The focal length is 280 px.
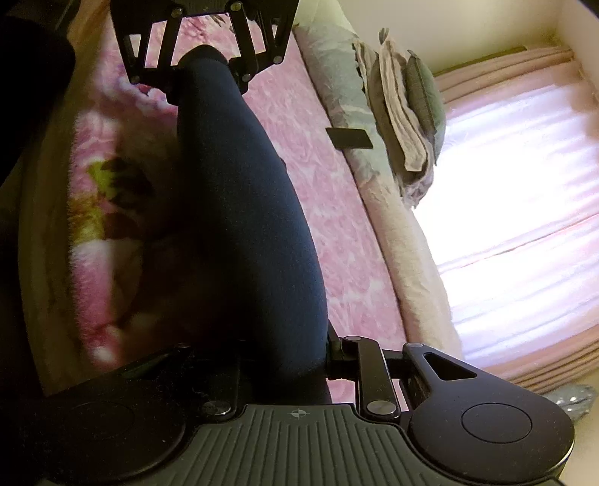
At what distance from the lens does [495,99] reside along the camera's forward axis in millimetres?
1415

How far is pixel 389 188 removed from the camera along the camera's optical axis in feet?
2.713

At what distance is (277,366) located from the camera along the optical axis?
0.086 m

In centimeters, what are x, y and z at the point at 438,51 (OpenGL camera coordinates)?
(95.9, 133.2, -139.8)

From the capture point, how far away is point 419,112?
0.944 metres

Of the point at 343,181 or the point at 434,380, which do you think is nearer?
the point at 434,380

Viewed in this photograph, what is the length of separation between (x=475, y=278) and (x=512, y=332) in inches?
18.35

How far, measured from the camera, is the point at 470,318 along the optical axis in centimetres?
155.9

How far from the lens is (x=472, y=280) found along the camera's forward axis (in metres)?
1.561

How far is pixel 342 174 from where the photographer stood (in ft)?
2.310

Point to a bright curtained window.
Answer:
[518,224]

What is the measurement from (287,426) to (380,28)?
5.794 ft

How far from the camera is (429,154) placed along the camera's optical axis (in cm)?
92.9

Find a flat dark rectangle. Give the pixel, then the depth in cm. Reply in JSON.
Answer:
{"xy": [350, 139], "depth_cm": 82.6}

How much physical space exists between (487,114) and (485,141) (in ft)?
0.724

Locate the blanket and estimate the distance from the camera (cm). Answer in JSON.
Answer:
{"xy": [317, 186], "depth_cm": 50.3}

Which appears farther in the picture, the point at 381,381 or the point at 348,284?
the point at 348,284

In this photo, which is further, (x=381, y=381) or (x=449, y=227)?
(x=449, y=227)

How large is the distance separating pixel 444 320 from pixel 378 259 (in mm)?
335

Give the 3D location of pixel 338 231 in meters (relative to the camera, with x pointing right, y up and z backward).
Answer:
(0.071, 0.022, -0.508)
